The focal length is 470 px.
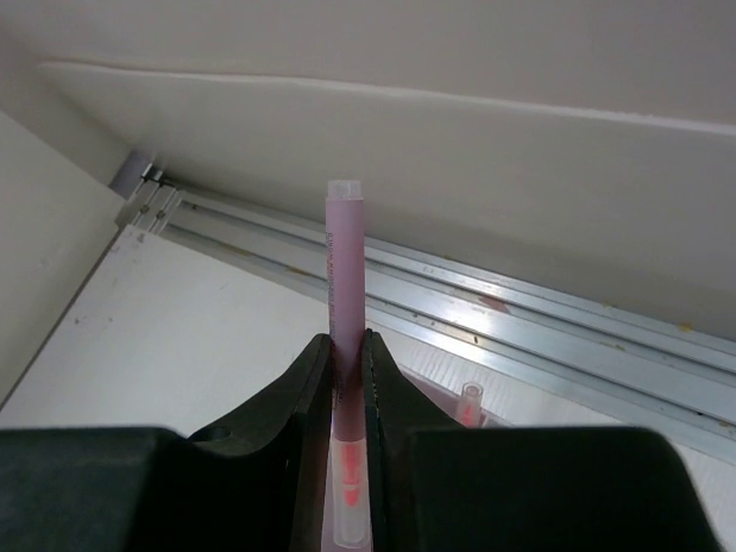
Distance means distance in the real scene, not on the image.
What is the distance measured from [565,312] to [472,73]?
0.19 m

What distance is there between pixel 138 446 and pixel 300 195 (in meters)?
0.39

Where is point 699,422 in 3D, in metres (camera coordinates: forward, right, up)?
(0.271, 0.194, -0.086)

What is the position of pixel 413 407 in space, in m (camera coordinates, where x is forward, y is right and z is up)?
(0.086, 0.008, -0.024)

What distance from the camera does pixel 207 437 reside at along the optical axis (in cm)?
7.0

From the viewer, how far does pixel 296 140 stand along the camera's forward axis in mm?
321

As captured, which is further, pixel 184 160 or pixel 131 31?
pixel 184 160

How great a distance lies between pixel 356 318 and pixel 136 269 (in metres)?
0.40

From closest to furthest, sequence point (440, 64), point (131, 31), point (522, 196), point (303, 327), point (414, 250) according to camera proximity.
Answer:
point (440, 64)
point (522, 196)
point (131, 31)
point (303, 327)
point (414, 250)

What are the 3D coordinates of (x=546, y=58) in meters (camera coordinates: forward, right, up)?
(0.174, 0.066, 0.080)

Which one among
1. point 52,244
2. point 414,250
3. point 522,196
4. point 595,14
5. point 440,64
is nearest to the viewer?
point 595,14

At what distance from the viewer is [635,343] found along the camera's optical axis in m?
0.30

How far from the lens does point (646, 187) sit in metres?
0.21

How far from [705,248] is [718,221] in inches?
0.93

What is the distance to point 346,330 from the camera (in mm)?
134

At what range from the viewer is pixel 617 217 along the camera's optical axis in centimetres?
23.9

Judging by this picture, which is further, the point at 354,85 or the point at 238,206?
the point at 238,206

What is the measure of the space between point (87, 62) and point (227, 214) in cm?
17.3

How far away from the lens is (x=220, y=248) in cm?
46.0

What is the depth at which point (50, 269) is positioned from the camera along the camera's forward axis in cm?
46.6

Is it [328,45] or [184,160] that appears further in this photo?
[184,160]

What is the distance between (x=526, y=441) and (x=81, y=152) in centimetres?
54.2

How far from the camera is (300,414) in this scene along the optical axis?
84 mm
